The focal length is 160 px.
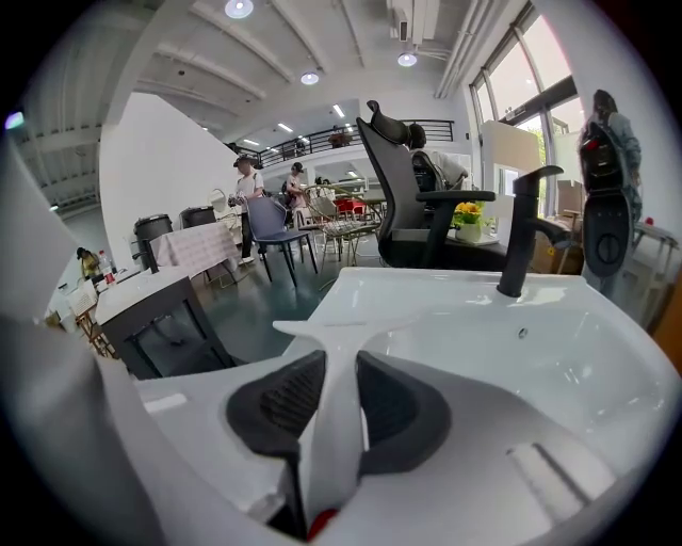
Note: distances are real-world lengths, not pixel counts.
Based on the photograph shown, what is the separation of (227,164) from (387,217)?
4583 millimetres

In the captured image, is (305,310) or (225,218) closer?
(305,310)

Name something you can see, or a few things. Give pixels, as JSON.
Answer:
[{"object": "T-shaped blade", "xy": [347, 330]}, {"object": "basin", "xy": [512, 351]}]

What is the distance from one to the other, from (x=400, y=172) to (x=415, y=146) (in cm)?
53.8

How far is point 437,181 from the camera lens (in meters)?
0.922

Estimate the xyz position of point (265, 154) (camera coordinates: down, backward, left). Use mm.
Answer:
(-4869, -5337, 3129)

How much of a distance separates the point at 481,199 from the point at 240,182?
104.49 inches

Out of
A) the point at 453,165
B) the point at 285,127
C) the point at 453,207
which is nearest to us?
the point at 453,207

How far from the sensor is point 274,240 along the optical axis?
1.268 metres

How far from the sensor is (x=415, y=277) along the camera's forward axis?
0.275 meters

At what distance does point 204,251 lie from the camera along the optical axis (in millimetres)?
1157

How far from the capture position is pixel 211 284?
63.81 inches

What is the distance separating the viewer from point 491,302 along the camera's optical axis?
20.2 centimetres

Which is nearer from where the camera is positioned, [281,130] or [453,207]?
[453,207]

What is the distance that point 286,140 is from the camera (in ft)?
16.480

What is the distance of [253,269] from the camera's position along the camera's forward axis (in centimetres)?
197.4

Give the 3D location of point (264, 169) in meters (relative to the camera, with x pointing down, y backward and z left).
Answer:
(-4.187, -5.448, 3.119)

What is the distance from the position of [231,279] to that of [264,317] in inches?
41.24
